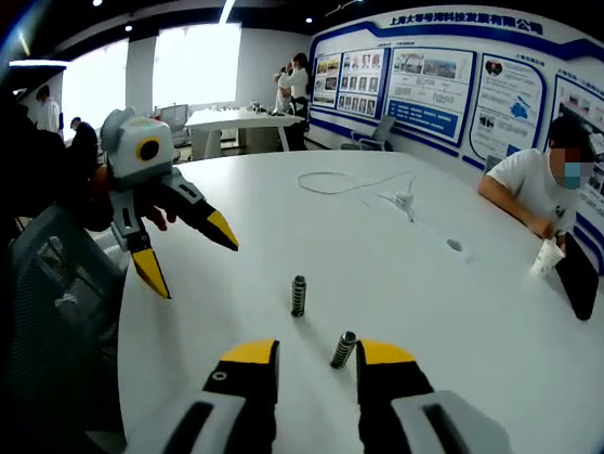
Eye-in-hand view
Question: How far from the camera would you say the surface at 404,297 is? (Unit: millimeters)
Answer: Its depth is about 285 mm.

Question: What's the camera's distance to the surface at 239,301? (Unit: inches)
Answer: 10.5 in or so.

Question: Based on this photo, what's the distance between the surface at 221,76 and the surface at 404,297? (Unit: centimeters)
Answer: My estimate is 469.1 cm.

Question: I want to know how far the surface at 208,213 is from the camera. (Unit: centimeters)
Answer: Roughly 23.3 cm.

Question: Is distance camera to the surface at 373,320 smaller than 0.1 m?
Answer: nope

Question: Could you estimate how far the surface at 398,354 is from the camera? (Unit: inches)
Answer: Around 2.8 in.

